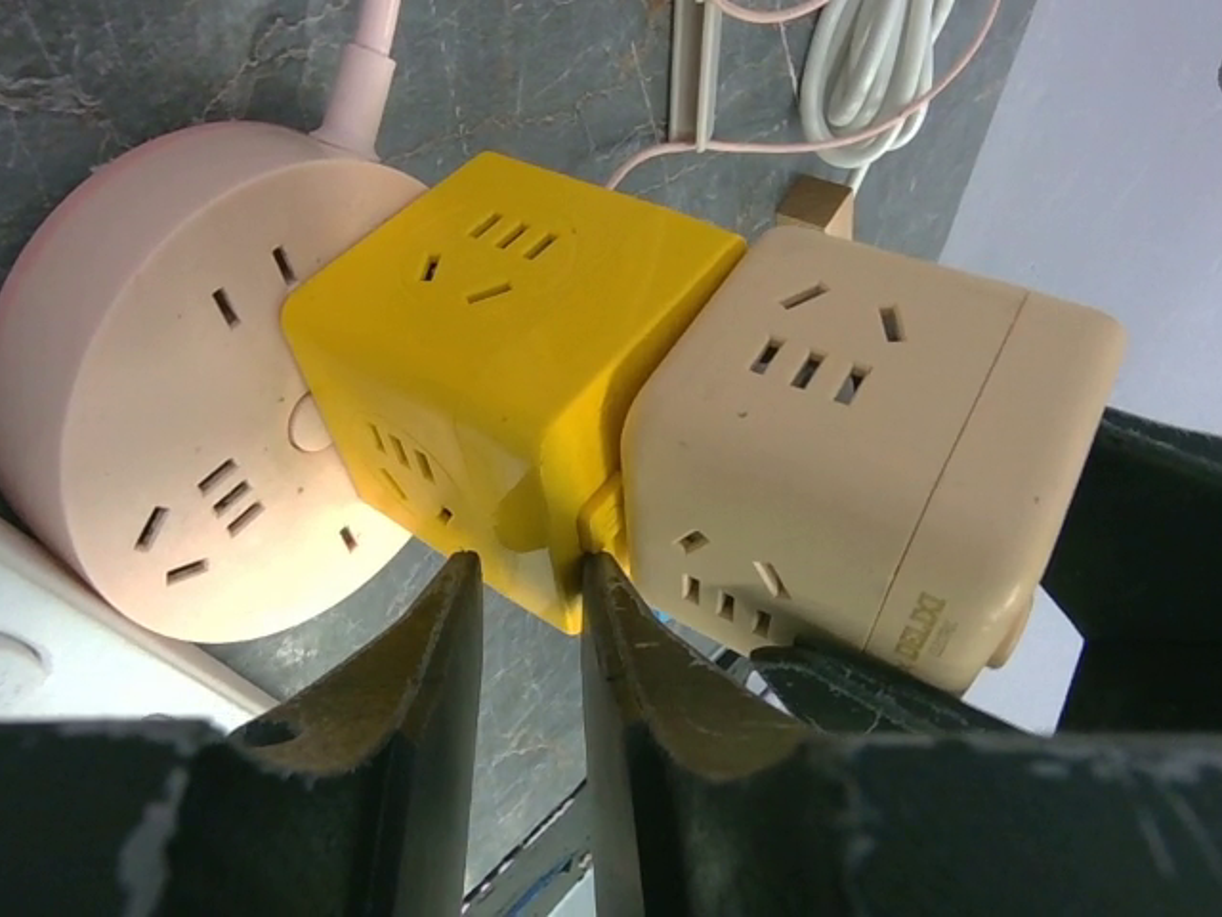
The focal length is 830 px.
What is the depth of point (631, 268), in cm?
13.4
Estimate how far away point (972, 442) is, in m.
0.11
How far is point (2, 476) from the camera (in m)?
0.14
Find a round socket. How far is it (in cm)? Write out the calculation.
Position in the image: (176, 486)
Edges: (185, 638), (208, 125)
Apparent span = sqrt((208 - 185)^2 + (638 - 125)^2) = 514 px
True span: about 9.3 cm
Distance from the camera = focal length * true span / apparent span = 830 * 9.3 / 514 = 15.0 cm
